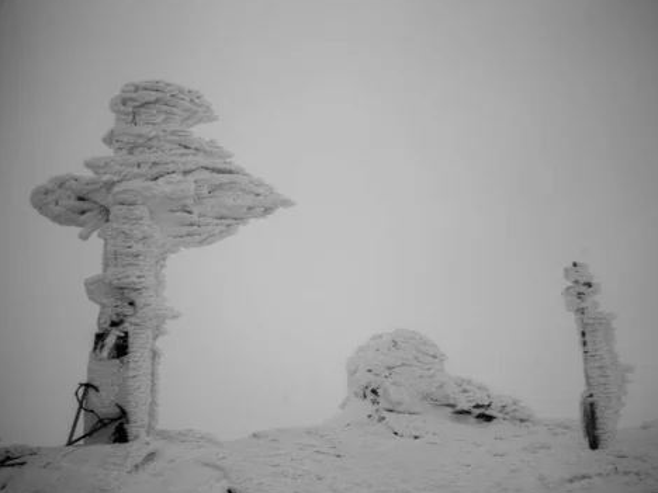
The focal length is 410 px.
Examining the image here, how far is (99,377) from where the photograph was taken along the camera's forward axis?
1161 centimetres

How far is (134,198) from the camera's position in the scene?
494 inches

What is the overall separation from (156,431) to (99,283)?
16.0 ft

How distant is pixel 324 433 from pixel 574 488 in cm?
672

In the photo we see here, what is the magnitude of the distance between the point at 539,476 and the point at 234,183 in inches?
466

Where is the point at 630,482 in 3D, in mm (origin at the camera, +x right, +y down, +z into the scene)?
(6507, 5089, 8531)

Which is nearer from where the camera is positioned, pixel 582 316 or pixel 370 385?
pixel 582 316

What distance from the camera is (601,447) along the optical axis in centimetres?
1042

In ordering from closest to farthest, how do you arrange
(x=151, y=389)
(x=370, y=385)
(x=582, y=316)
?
(x=582, y=316)
(x=151, y=389)
(x=370, y=385)

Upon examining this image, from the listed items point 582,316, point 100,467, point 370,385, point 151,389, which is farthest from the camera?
point 370,385

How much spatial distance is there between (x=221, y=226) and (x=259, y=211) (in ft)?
4.85

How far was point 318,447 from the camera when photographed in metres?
11.0

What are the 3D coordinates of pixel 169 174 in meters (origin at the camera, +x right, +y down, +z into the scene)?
(-4.98, -2.25, 12.89)

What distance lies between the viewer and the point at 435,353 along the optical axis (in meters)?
16.9

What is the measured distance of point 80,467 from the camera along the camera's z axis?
27.9ft

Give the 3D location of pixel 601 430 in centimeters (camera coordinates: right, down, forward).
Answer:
(712, 481, 1039)

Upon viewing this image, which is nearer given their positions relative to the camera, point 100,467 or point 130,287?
point 100,467

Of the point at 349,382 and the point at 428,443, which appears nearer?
the point at 428,443

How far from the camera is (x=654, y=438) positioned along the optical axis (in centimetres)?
1129

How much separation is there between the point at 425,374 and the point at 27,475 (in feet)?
40.9

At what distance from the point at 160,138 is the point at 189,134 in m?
0.87

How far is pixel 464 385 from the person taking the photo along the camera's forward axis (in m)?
15.5

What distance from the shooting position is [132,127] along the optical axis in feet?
43.6
